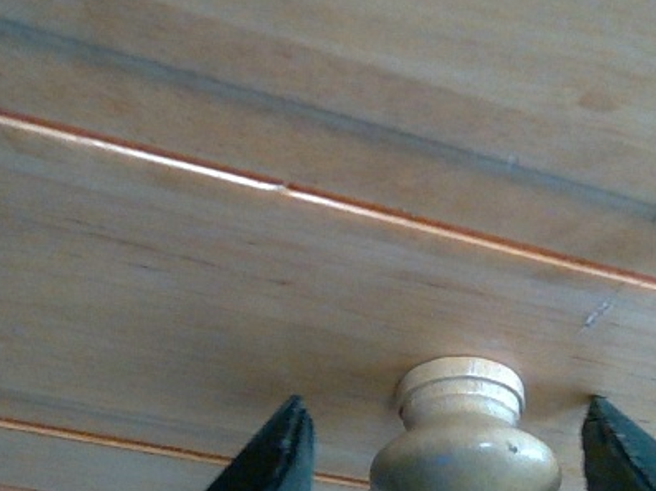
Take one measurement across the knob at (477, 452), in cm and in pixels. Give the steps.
Physical size ≈ 2.2 cm
Opposite edges: (406, 429), (560, 480)
Size in pixels = sqrt((560 - 406)^2 + (480 - 429)^2) = 162 px
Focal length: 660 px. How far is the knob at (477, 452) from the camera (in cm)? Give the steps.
Depth = focal length * physical size / size in pixels = 660 * 2.2 / 162 = 9.0 cm
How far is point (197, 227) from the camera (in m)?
0.074
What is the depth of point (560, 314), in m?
0.083
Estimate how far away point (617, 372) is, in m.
0.093
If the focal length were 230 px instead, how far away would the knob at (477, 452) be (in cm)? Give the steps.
Depth = focal length * physical size / size in pixels = 230 * 2.2 / 162 = 3.1 cm
